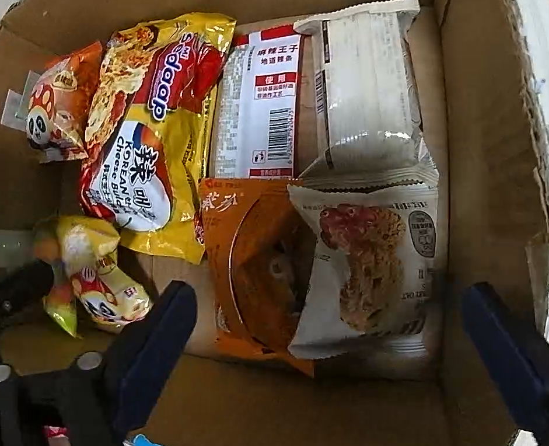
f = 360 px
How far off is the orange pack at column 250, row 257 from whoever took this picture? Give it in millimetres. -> About 177 millimeters.
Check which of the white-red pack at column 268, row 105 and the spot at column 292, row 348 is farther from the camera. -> The white-red pack at column 268, row 105 is further away.
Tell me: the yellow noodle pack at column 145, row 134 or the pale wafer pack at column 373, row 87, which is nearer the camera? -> The pale wafer pack is in front.
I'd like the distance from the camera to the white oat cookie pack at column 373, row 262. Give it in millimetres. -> Looks like 156 millimeters.
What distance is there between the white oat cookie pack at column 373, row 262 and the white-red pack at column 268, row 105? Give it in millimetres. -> Roughly 113 millimeters.
